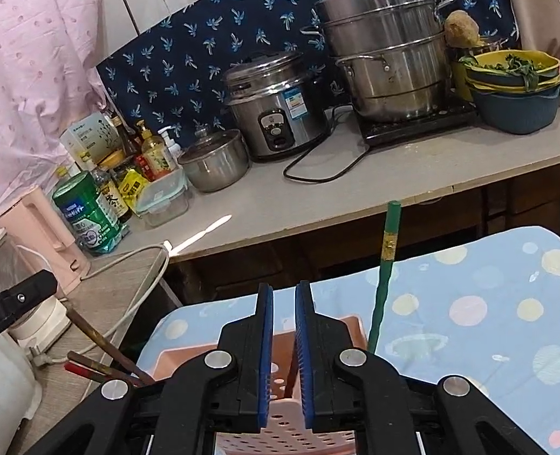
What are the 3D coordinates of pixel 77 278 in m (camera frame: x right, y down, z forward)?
(-0.469, 0.123, 0.670)

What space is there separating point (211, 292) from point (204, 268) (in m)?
0.081

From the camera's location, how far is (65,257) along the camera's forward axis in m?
0.645

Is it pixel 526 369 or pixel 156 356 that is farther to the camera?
pixel 156 356

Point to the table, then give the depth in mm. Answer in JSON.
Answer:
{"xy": [525, 351], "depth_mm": 271}

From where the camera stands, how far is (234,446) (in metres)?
0.284

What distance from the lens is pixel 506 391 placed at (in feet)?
0.818

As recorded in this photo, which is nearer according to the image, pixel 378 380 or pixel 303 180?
pixel 378 380

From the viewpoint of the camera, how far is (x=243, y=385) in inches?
2.90

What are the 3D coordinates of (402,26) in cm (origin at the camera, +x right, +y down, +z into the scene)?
(24.9, -40.7, 55.8)

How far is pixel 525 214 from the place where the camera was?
0.654m

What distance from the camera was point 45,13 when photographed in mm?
701

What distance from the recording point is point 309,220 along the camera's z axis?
1.956ft

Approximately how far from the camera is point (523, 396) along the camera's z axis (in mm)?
234

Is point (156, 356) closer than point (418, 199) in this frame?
Yes

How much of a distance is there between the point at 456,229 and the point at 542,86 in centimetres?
38.3

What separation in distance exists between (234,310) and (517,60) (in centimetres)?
70.3

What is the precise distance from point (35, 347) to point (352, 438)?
0.539 meters
